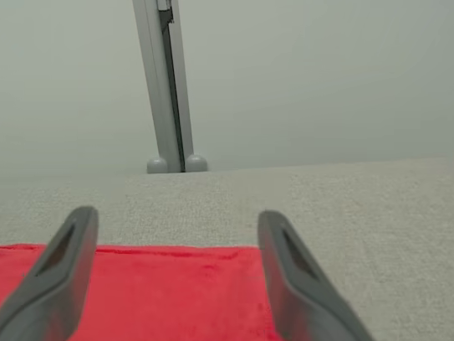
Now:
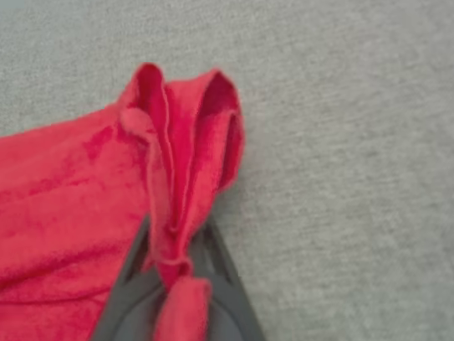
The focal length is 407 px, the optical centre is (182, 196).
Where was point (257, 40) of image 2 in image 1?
hidden
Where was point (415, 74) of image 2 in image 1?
[407, 332]
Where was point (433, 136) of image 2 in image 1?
out of view
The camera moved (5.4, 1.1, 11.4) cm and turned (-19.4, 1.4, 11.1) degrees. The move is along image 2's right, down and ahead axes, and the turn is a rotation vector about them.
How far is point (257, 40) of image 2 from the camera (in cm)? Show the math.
Match in image 1: hidden, so can't triangulate
Estimated depth ≈ 15.5 cm
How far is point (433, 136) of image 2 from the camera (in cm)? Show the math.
Match in image 1: out of view, so can't triangulate
Estimated depth ≈ 11.2 cm
